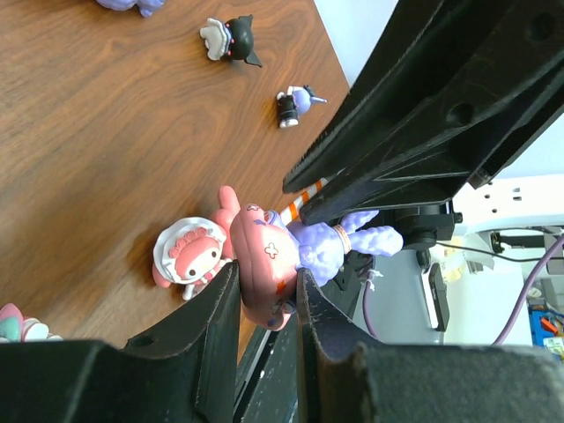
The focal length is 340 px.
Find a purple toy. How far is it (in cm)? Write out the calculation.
Location: (293, 103)
Edge pixels: (278, 116), (312, 90)
Apparent size = sqrt((312 - 278)**2 + (116 - 90)**2) = 43 px
Actual size ~ 5.2 cm
Depth = focal length * actual size / apparent size = 340 * 5.2 / 43 = 41.1 cm
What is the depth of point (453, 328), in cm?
96.7
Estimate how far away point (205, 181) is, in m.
0.301
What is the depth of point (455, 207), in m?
0.406
